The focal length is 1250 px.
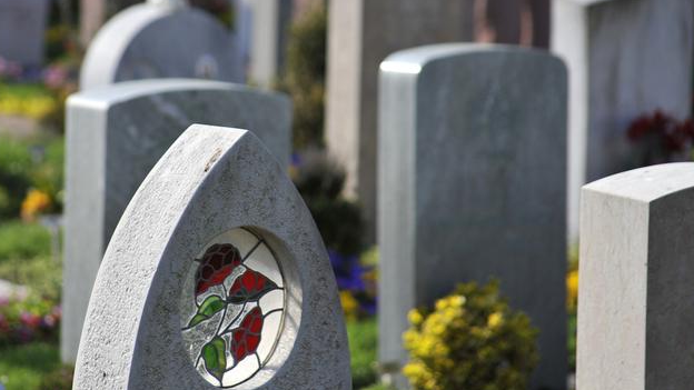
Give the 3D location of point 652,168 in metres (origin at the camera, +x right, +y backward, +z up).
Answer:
(0.94, -3.85, 0.08)

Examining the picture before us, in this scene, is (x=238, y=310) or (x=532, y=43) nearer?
(x=238, y=310)

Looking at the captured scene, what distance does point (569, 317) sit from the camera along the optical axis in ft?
22.5

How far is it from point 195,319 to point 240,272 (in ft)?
0.67

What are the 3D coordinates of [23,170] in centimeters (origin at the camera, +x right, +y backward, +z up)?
(-300, -1166, 23)

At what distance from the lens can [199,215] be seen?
3305mm

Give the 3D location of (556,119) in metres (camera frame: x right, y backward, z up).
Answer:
(0.98, -5.88, 0.35)

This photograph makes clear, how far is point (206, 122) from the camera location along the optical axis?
5746mm

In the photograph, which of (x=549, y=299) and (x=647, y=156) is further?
(x=647, y=156)

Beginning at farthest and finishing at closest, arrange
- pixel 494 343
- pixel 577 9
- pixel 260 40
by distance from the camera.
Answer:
pixel 260 40 > pixel 577 9 > pixel 494 343

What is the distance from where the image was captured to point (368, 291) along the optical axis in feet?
25.4

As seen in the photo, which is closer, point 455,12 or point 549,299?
point 549,299

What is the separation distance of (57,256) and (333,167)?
6.68ft

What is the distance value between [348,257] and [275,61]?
25.8 ft

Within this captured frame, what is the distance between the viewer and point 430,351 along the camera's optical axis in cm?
526

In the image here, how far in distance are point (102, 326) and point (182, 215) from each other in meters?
0.38

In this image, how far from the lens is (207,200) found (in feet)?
10.9

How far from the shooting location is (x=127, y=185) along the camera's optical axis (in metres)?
5.57

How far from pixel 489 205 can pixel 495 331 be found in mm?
720

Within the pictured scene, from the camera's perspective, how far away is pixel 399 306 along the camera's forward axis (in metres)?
5.65

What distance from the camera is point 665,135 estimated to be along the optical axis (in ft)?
25.0

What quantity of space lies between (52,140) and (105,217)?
28.3ft

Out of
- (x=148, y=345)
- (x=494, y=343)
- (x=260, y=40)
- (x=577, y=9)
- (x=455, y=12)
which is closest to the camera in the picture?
(x=148, y=345)
